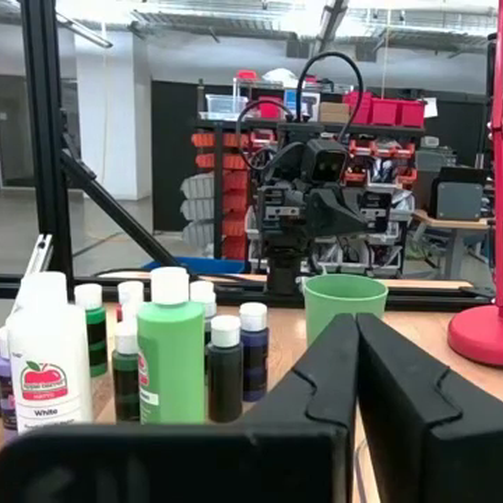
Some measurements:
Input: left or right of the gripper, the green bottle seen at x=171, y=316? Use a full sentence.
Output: To bring the tool in line with the green bottle seen at x=171, y=316, nudge it left.
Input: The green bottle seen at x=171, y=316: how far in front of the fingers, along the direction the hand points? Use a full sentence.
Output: Projected onto the approach axis, the distance from the fingertips to the green bottle seen at x=171, y=316 comes to 19.3cm.
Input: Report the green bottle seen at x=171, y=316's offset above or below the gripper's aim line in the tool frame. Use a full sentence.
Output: For the arm to point straight at the green bottle seen at x=171, y=316, its up/down shift in the end effector's frame is 10.0cm down.
